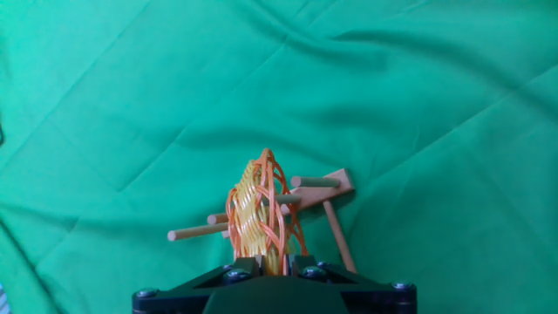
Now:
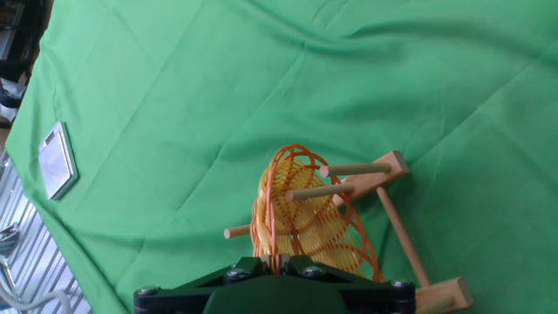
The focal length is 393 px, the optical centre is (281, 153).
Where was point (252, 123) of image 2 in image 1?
[218, 110]
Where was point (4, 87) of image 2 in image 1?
out of view
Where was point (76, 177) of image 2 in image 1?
[0, 140]
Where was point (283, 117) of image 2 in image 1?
[254, 109]
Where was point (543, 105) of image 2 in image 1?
[515, 136]
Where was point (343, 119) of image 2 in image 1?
[317, 120]
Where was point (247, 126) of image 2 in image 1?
[212, 112]
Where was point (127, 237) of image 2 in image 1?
[56, 214]
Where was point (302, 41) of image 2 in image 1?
[284, 33]
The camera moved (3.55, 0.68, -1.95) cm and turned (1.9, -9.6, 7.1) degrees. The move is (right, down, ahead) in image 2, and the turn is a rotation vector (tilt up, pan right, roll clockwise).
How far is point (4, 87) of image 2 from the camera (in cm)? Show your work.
In image 1: out of view, so can't triangulate
Estimated depth ≈ 174.8 cm
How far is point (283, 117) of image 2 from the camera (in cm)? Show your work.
In image 1: (254, 109)
Lens distortion: small
Corrected for the turn = (254, 109) rotated by (-1.9, 9.6, -7.1) degrees = (315, 122)
Parallax in x = 315 - 283 = 32 px
Pixels from centre = 315 - 281 = 34 px
Depth = (focal length * move right - pixels from centre * move ahead) / parallax = (393 * 3.55 - 34 * (-1.95)) / 32 = (1395.15 - (-66.3)) / 32 = 1461.45 / 32 = 45.7 cm
